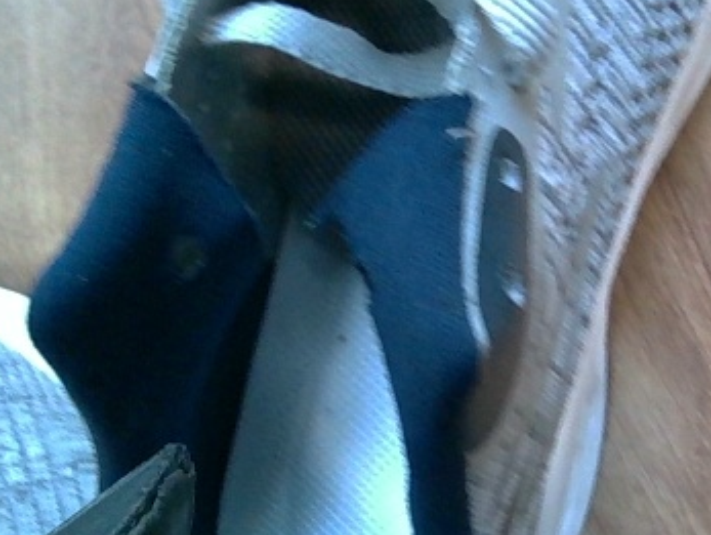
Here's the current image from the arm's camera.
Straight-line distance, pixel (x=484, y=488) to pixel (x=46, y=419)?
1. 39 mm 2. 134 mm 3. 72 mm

2.

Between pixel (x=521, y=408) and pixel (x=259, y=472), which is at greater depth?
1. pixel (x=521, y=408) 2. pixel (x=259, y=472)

2.

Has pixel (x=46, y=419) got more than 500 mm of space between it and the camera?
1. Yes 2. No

2.

